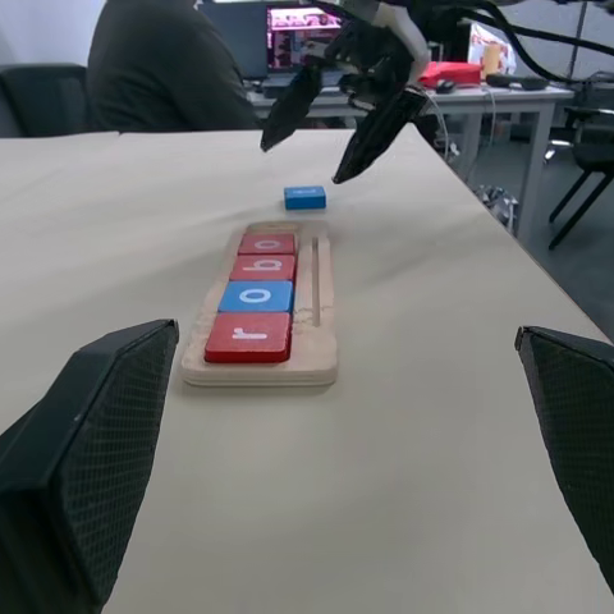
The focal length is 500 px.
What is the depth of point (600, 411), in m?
0.074
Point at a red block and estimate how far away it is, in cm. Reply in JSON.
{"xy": [243, 338], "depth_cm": 20.0}
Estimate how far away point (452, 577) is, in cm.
11.8
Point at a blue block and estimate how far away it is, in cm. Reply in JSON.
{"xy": [255, 297], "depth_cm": 23.0}
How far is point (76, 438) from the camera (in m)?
0.060
